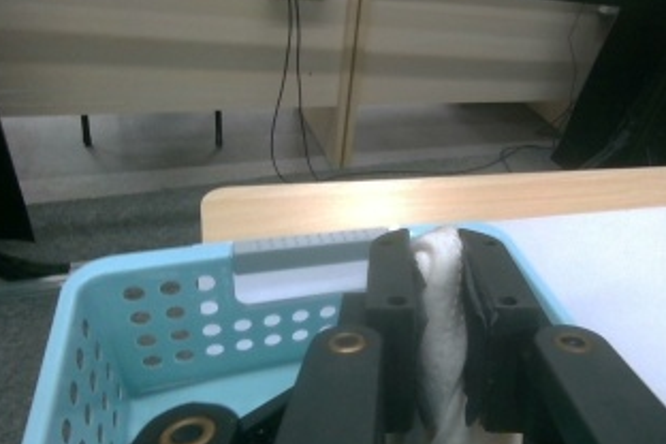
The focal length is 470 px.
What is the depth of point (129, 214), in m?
1.285
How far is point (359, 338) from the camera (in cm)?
7.3
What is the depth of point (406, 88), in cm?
155.4
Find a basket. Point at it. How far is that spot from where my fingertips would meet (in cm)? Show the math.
Where the fingertips would meet: pixel (428, 272), depth ≈ 11.4 cm
Basket: pixel (169, 336), depth ≈ 22.7 cm
Forward = object depth - fingertip depth = 22.7 - 11.4 = 11.3 cm
Right of the fingertips ≈ -11.8 cm
Down from the fingertips ≈ 3.9 cm
Straight-line distance = √(forward² + right² + down²) = √(11.3² + (-11.8)² + 3.9²) = 16.8 cm
